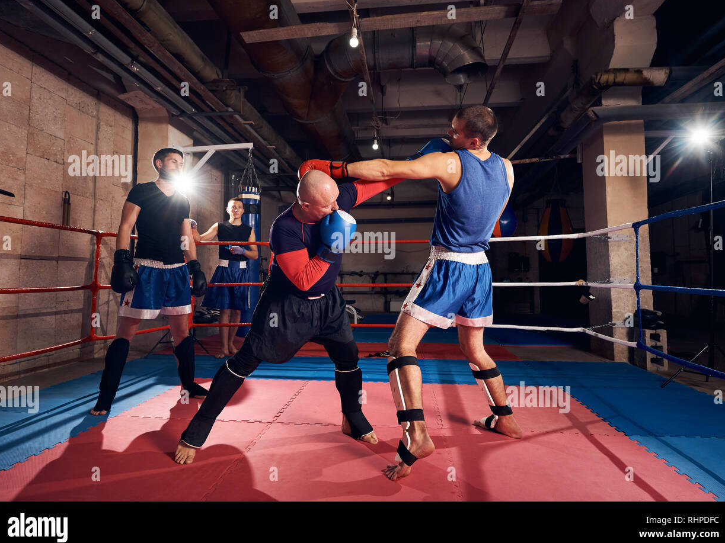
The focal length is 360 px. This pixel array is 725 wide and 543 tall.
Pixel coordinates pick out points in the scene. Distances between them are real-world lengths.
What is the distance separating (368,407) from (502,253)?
33.1ft

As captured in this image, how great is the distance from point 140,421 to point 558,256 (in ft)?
23.9

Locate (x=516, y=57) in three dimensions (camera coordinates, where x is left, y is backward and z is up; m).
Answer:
(-2.19, -5.19, 3.05)

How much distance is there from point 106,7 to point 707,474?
4.93 m

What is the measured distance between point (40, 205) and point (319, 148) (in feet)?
13.6

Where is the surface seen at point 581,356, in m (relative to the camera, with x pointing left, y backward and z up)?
(-2.67, -4.44, -1.04)

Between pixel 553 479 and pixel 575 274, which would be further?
pixel 575 274

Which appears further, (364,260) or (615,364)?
(364,260)

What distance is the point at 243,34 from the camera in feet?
11.6

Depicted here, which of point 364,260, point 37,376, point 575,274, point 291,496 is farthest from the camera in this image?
point 364,260

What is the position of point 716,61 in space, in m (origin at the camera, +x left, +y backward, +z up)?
(-3.77, -3.86, 2.23)

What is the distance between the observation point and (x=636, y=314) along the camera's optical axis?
4.17 meters

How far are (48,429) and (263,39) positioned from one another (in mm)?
3607

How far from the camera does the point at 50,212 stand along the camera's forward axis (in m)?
3.91

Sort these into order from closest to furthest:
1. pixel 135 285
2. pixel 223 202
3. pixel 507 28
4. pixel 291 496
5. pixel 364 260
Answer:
pixel 291 496 < pixel 135 285 < pixel 507 28 < pixel 223 202 < pixel 364 260

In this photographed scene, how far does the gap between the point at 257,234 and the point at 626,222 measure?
5.10 m

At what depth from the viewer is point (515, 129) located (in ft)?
24.4

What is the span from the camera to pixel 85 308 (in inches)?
171

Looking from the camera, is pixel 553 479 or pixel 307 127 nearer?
pixel 553 479

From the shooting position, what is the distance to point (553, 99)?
5.69 meters

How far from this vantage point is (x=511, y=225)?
285 cm

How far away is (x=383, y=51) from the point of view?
177 inches

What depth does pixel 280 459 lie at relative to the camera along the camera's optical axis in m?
1.74
